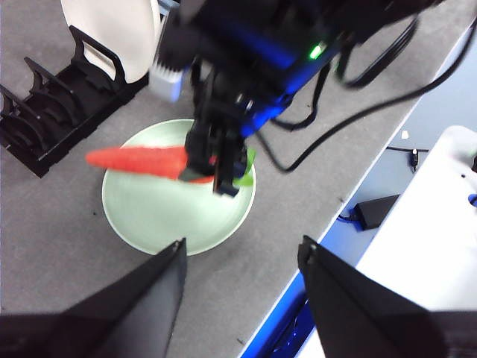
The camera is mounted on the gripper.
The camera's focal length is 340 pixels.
the plate near (151, 210) distance (gripper tips)	13 inches
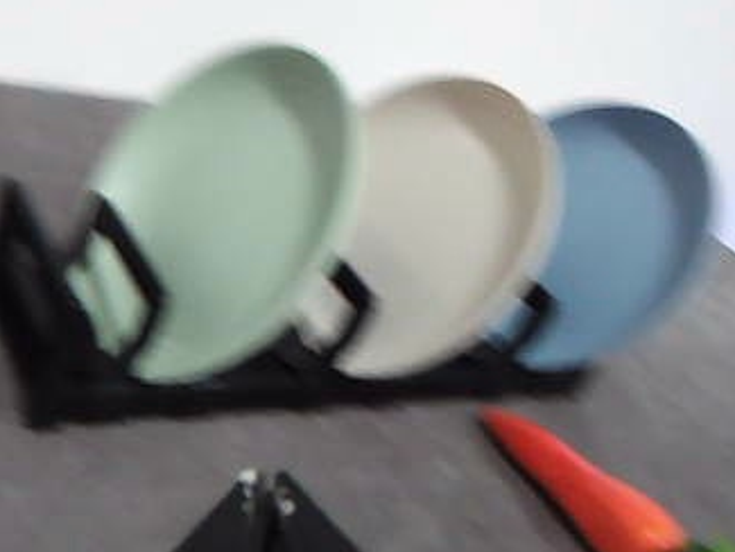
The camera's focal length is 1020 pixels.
the rack near (75, 378) distance (gripper tips)	15 inches
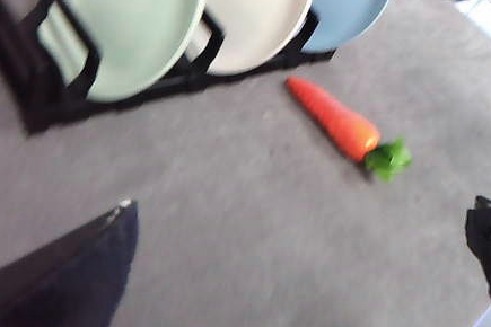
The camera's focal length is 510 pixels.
the carrot near (353, 133) distance (gripper tips)	18 inches
